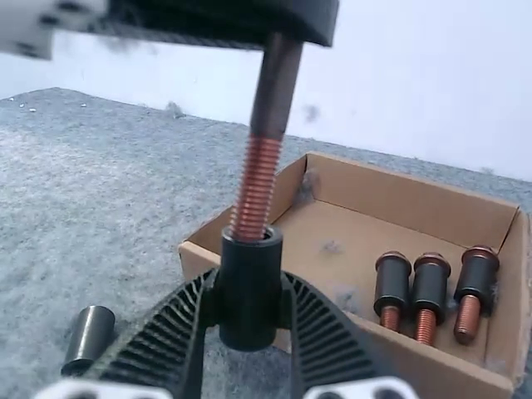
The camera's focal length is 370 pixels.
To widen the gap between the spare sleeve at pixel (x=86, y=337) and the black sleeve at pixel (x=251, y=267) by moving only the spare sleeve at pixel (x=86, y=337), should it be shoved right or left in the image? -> left
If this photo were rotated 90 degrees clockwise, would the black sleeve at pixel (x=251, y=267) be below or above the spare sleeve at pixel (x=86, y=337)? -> below
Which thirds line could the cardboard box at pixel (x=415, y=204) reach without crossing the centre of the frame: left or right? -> right
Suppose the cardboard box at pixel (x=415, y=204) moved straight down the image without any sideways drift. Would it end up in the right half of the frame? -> yes
